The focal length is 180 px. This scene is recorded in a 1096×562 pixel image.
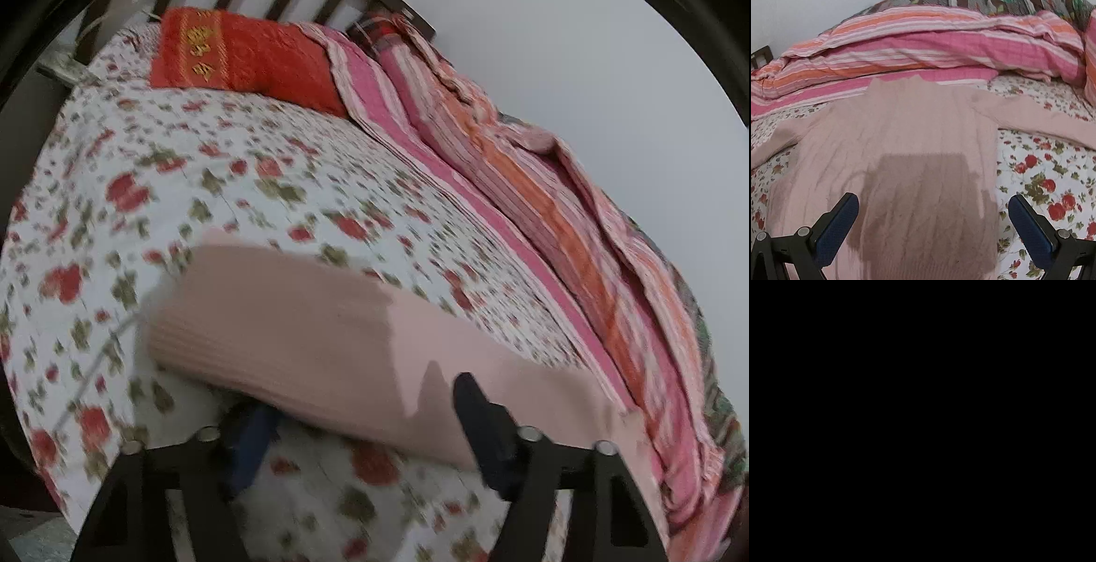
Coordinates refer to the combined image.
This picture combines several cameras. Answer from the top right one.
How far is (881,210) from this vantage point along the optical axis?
17.4 cm

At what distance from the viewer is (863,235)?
0.511 feet

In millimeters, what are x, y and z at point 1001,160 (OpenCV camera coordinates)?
(100, 26, 207)

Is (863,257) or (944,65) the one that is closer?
(863,257)

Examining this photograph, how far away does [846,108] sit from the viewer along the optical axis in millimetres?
396

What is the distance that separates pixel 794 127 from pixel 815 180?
248mm

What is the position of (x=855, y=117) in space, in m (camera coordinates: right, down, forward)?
(-0.144, -0.048, 0.352)

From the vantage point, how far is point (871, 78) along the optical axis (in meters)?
0.499

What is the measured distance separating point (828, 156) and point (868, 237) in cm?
16.6

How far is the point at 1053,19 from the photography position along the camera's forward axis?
330 millimetres

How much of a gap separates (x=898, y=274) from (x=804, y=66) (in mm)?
676

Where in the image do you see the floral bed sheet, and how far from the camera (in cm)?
(1073, 193), 14.6 cm

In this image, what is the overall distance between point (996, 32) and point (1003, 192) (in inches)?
17.00

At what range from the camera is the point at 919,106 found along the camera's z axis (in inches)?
13.37

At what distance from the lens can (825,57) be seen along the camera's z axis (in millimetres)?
476

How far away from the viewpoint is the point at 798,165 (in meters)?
0.256

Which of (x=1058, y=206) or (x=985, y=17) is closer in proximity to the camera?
(x=1058, y=206)

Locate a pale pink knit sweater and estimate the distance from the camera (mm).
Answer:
(902, 136), 269 mm

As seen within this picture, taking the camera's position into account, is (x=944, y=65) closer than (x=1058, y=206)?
No
